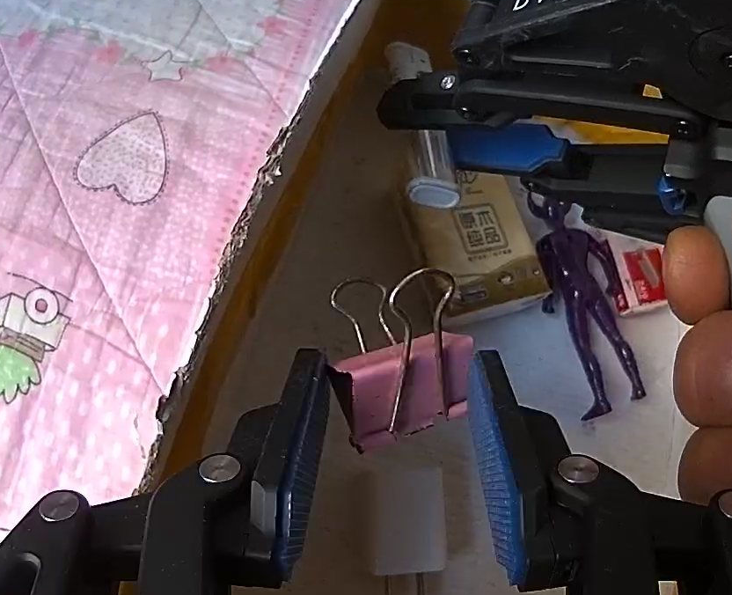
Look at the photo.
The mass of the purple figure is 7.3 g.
pixel (x=107, y=348) further than 410 millimetres from cam
Write 1 for yes and 0 for no.
Answer:
0
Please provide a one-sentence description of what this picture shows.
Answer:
A gripper with blue-padded jaws is positioned around a pink binder clip above a pale surface holding several small items, beside a pink patterned quilted fabric.
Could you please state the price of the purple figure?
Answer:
The price of the purple figure cannot be determined from the photo.
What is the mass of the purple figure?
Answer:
The mass of the purple figure is 7.3 g.
whats closer to the camera pixel (x=222, y=274) or the white plug at (x=407, y=523)
Answer:
pixel (x=222, y=274)
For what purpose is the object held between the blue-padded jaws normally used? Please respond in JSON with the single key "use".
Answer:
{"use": "holding sheets of paper together"}
Depth of the pink clip at (x=404, y=390) from the viewer?
Answer:
123 millimetres
